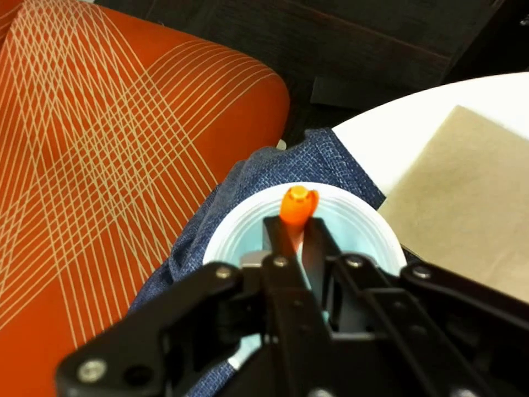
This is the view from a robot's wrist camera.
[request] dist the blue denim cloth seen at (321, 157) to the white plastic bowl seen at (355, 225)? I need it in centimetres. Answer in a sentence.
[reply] My estimate is 12.4 centimeters.
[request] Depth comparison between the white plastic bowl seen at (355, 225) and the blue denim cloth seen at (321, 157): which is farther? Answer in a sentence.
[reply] The farther one is the blue denim cloth.
